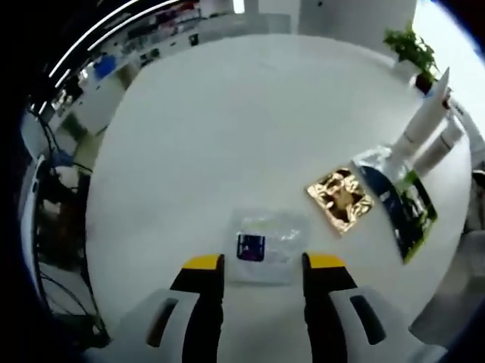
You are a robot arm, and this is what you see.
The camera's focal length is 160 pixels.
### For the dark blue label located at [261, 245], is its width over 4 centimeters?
no

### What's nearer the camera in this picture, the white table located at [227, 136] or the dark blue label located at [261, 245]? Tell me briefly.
The dark blue label.

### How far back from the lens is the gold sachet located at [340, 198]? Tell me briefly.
15.7 centimeters.

